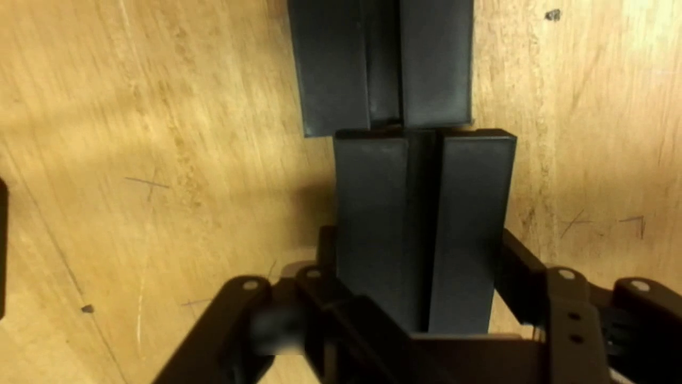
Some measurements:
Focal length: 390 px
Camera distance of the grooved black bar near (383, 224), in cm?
13.8 centimetres.
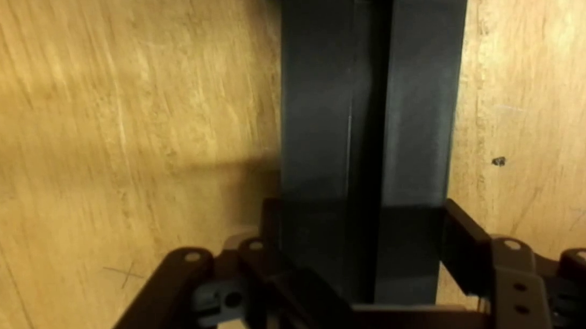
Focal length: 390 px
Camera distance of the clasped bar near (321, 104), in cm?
13.5 centimetres.
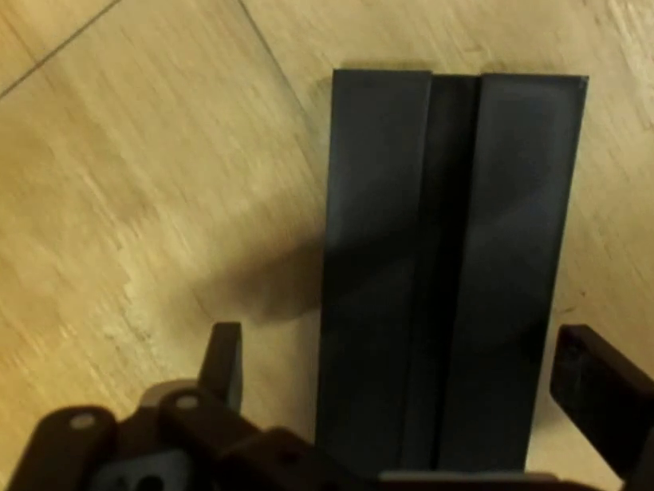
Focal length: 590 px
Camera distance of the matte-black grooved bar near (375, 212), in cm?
15.2 centimetres.
